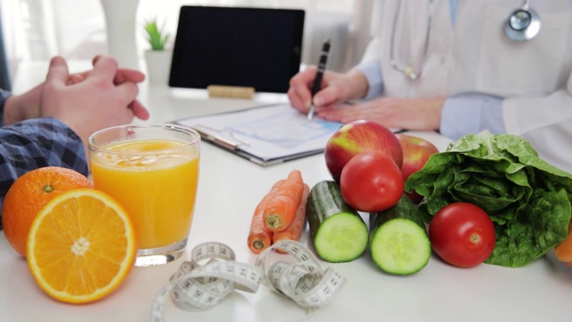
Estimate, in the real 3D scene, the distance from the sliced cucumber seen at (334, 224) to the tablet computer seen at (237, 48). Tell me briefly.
roughly 0.706 meters
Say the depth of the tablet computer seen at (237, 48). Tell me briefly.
The tablet computer seen at (237, 48) sits about 1.327 meters away.
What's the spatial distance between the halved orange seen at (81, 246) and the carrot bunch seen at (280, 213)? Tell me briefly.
Estimated: 0.167 meters.
